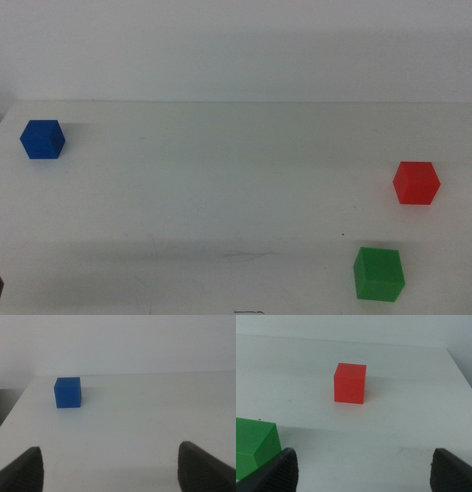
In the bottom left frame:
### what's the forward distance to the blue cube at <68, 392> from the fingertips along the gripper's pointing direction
349 millimeters.

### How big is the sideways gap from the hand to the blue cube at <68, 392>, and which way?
82 millimeters to the left.

